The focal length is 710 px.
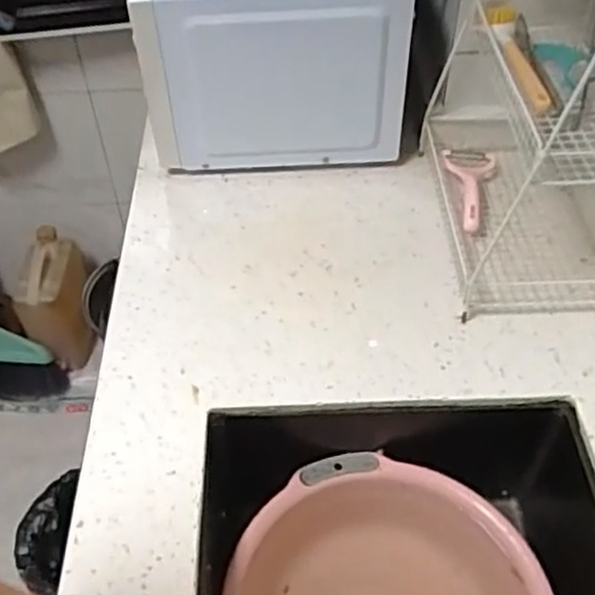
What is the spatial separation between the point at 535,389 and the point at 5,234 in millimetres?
1363

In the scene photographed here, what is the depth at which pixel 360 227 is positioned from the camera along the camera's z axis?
0.903 meters

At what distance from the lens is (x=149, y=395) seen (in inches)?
29.00

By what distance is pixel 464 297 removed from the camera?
0.796 meters

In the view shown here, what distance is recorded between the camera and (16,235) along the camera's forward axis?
1684 millimetres

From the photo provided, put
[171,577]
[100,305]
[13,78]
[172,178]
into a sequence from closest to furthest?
1. [171,577]
2. [172,178]
3. [13,78]
4. [100,305]

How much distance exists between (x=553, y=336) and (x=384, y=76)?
36.8 cm

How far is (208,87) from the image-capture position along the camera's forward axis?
2.848ft

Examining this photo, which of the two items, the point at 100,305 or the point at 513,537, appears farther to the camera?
the point at 100,305

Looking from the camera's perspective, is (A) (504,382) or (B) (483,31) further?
(B) (483,31)

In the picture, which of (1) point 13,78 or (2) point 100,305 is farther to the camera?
(2) point 100,305

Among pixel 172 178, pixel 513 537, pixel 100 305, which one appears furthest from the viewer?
pixel 100 305

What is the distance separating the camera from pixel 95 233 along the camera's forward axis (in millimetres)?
1659

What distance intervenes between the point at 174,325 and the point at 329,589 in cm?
33.1

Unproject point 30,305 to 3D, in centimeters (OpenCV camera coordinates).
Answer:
(-57.5, 1.7, 150.3)

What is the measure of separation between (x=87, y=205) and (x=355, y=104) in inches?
35.88

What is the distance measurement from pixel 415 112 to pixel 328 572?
0.579 metres

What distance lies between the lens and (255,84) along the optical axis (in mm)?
864

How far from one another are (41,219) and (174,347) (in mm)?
1018

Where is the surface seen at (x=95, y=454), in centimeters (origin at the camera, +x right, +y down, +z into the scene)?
(-19.6, 15.2, 68.8)

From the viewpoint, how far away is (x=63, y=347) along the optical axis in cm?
161.0

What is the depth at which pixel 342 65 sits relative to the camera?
2.782ft

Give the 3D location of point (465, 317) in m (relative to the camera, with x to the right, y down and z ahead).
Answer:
(0.184, 0.021, 0.790)
